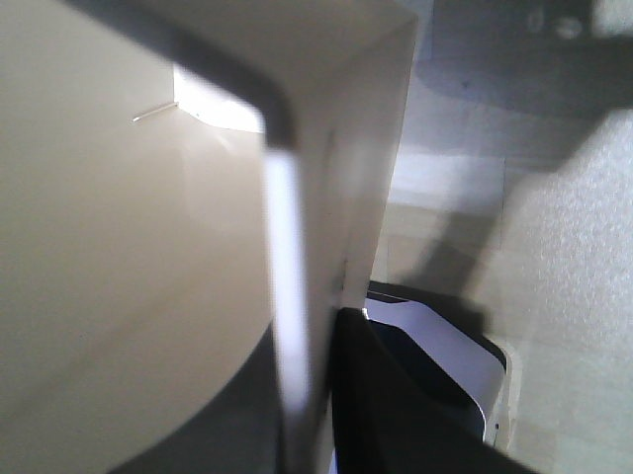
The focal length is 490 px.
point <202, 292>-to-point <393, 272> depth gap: 19.6 in
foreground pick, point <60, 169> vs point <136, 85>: Point <60, 169>
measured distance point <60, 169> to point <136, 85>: 5.9 in
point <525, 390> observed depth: 29.0 in
